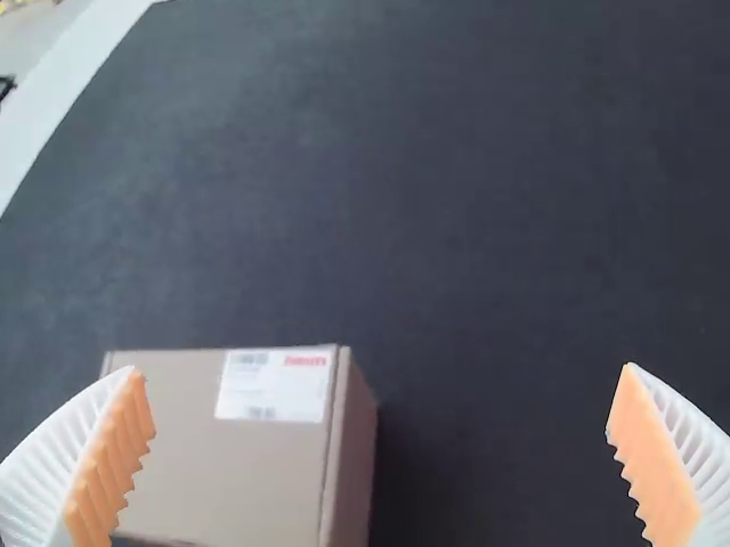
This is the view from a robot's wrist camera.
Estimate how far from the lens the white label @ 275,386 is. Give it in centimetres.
34.3 centimetres
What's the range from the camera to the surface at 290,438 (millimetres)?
323 millimetres
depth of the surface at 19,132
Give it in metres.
0.784 metres
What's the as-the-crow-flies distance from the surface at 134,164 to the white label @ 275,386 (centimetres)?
42.7 centimetres
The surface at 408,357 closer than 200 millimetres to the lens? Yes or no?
no
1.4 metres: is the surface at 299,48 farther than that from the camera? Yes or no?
no
